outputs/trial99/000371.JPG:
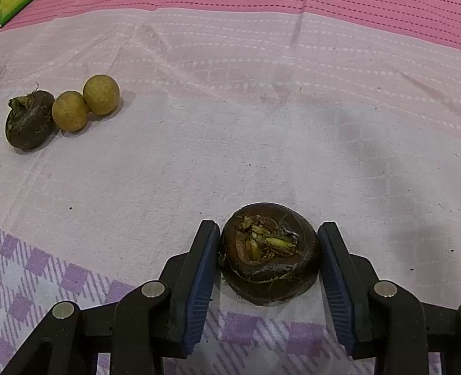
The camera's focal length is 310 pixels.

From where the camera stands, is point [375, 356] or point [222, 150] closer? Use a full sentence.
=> Out of point [375, 356] and point [222, 150], closest to the camera is point [375, 356].
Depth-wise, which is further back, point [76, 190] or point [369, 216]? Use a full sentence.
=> Between point [76, 190] and point [369, 216], the one lying at greater depth is point [76, 190].
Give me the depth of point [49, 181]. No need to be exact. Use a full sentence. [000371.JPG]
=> The distance between the lens and point [49, 181] is 0.16 metres.
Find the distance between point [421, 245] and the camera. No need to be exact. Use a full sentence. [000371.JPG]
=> The camera is separated from point [421, 245] by 0.12 metres.
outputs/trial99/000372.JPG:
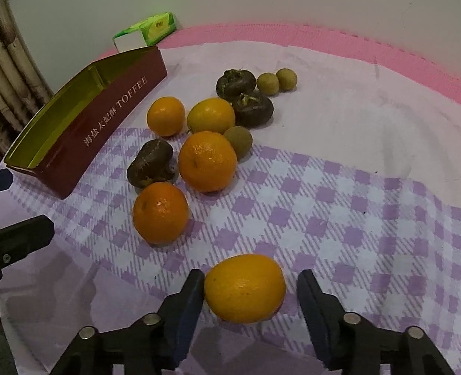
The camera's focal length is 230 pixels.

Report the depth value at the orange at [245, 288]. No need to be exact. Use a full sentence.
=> In this image, the depth of the orange at [245, 288] is roughly 0.09 metres.
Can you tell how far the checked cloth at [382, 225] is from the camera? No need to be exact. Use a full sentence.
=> The distance between the lens and the checked cloth at [382, 225] is 0.13 metres.
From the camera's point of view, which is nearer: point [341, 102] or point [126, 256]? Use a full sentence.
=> Comparing point [341, 102] with point [126, 256], the nearer to the camera is point [126, 256].
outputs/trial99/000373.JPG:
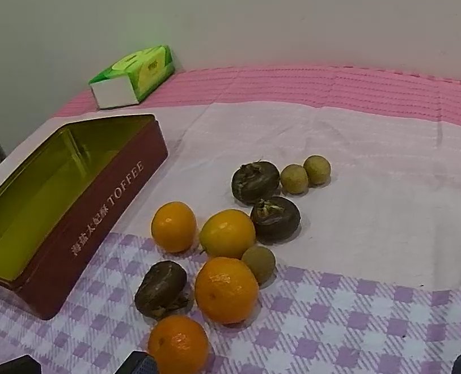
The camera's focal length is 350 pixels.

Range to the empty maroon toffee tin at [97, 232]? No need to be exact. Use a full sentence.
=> The empty maroon toffee tin at [97, 232] lies at roughly 0.31 metres from the camera.
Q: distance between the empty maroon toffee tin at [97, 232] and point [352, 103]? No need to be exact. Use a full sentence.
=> Point [352, 103] lies at a distance from the empty maroon toffee tin at [97, 232] of about 0.33 metres.
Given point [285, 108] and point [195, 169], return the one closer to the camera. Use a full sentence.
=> Measured from the camera, the closer of point [285, 108] and point [195, 169] is point [195, 169].
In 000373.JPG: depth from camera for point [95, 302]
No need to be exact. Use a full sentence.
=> Point [95, 302] has a depth from the camera of 0.26 metres.
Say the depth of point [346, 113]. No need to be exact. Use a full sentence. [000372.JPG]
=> Seen from the camera, point [346, 113] lies at a depth of 0.20 metres.
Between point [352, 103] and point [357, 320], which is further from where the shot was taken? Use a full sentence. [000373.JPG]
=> Depth comparison of point [357, 320] and point [352, 103]: the farther is point [352, 103].
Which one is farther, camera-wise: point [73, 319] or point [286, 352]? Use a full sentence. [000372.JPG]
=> Comparing point [286, 352] and point [73, 319], the more distant object is point [73, 319].
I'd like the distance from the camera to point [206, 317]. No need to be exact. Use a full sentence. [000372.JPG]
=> From where the picture was taken, point [206, 317] is about 0.12 metres away.
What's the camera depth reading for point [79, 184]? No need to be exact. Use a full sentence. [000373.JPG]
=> The camera's distance to point [79, 184] comes out to 0.40 metres.
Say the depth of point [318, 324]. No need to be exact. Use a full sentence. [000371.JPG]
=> The image puts point [318, 324] at a depth of 0.11 metres.
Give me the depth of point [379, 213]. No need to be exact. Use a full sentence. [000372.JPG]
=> Point [379, 213] has a depth from the camera of 0.14 metres.
